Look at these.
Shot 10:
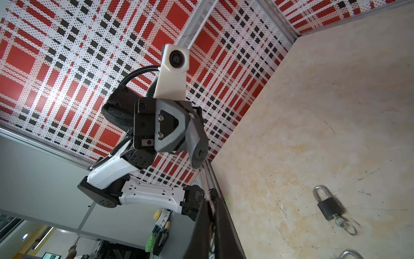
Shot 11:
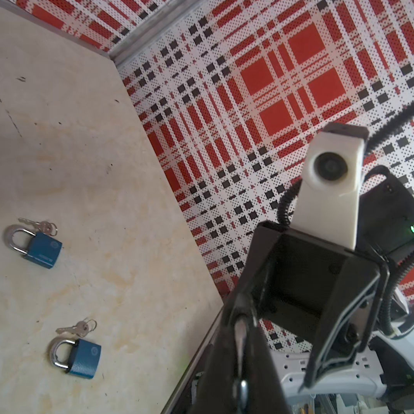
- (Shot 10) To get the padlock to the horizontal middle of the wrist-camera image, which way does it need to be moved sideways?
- Left
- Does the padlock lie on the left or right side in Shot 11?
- Left
